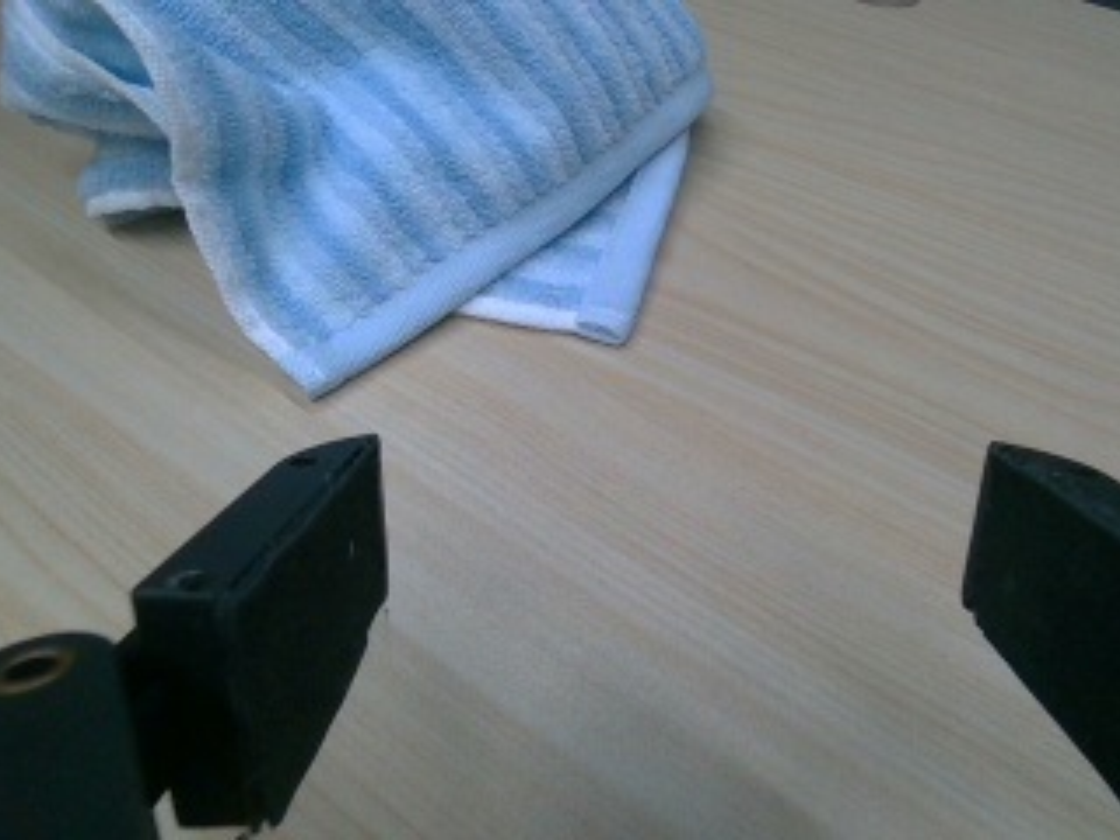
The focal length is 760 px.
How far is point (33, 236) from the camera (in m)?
0.20
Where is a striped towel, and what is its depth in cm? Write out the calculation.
Pixel: (414, 152)
Endpoints: (82, 197), (670, 197)
Apparent span = 670 − 82 = 588 px
Physical span ≈ 15.9 cm
Depth = focal length × physical span / apparent span = 760 × 15.9 / 588 = 20.6 cm
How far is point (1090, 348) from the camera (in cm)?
21.3
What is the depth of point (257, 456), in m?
0.16
